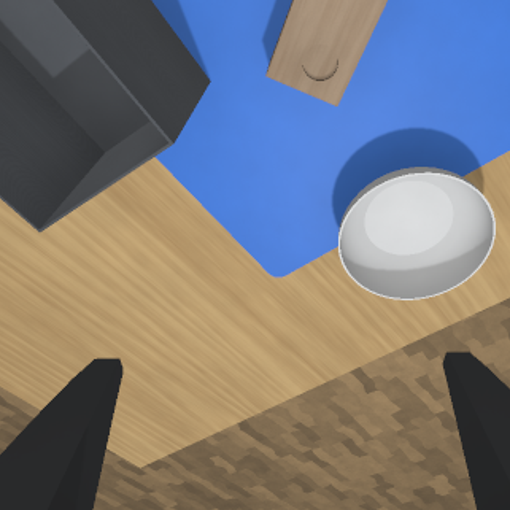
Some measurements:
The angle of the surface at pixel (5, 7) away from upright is 90°.
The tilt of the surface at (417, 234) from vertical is 90°.
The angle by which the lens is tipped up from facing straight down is 37°.
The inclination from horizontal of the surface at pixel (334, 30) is 0°.
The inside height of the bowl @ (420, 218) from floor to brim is 3.4 centimetres.
